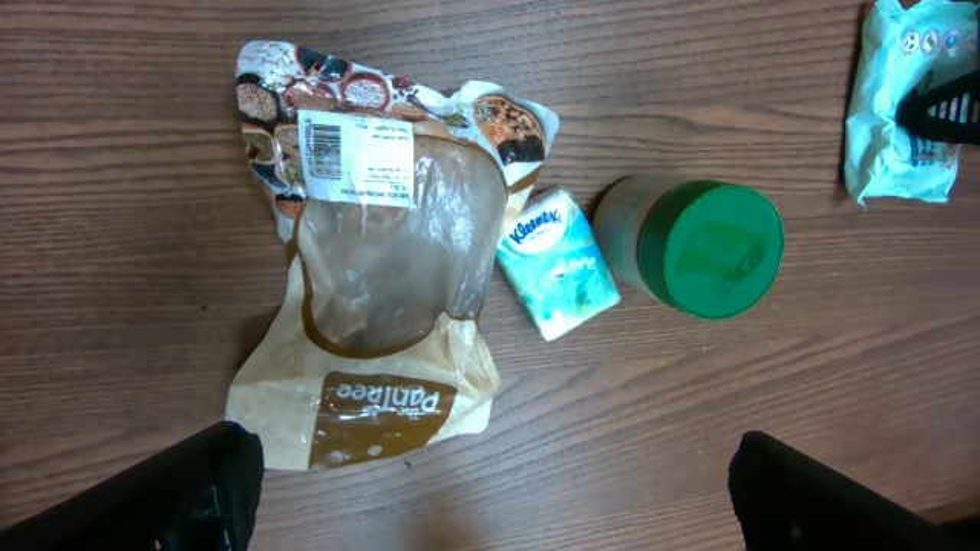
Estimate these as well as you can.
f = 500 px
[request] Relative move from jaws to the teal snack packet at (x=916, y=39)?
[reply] Estimate: 263 mm to the right, 70 mm up and 270 mm forward.
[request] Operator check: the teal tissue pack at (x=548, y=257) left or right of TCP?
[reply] For the teal tissue pack at (x=548, y=257), it's right.
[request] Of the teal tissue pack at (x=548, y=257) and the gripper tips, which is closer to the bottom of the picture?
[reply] The gripper tips are nearer the bottom of the picture than the teal tissue pack at (x=548, y=257).
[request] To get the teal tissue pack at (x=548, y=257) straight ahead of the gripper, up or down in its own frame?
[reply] In the gripper's own frame, pointing straight at the teal tissue pack at (x=548, y=257) requires the gripper to move down.
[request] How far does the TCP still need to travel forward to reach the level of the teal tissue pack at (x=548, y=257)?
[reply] 181 mm or so.
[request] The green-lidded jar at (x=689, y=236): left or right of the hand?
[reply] Confirmed: right.
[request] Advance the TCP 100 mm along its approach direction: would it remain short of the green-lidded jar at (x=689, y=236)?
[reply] Yes.
